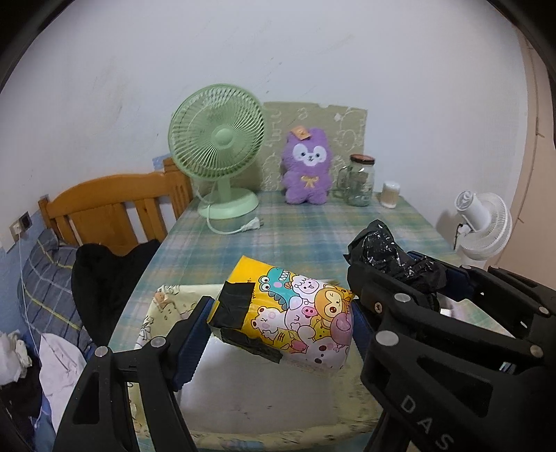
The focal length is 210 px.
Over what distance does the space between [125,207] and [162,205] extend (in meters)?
0.172

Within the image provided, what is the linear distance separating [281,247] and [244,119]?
0.278m

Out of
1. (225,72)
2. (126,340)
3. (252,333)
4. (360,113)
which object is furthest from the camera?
(360,113)

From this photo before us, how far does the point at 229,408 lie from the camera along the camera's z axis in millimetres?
176

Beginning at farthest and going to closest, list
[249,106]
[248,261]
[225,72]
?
1. [225,72]
2. [249,106]
3. [248,261]

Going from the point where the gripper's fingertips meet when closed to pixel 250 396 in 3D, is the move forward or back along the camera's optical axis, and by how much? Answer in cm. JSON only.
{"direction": "forward", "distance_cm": 5.9}

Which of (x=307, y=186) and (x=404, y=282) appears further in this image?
(x=307, y=186)

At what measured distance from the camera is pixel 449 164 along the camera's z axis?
607 mm

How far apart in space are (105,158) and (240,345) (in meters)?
0.833

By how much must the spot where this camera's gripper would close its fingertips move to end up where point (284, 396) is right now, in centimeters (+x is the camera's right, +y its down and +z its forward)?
(0.5, 13.2, 5.9)

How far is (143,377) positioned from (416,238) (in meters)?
0.550

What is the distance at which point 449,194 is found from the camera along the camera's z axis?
68.0 cm

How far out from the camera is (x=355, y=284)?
0.113 meters

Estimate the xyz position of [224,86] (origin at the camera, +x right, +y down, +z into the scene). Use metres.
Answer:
(-0.110, -0.310, 0.329)

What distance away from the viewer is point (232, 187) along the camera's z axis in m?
0.653

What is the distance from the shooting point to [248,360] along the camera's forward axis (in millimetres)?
226

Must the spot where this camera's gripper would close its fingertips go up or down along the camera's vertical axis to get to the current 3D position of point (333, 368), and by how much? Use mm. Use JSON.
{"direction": "down", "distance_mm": 28}

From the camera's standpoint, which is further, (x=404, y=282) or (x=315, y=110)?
(x=315, y=110)

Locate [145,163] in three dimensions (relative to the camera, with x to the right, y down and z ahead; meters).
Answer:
(-0.448, -0.267, 0.575)

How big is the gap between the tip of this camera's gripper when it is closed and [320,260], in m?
0.271

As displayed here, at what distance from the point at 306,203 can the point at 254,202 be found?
144mm

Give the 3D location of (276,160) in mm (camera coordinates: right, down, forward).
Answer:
(-11, -251, 616)

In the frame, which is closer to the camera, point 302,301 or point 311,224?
point 302,301

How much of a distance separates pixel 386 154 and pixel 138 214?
2.937 feet

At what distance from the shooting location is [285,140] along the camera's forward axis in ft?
1.911

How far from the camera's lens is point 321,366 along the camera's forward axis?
0.302ft

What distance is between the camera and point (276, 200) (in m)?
0.610
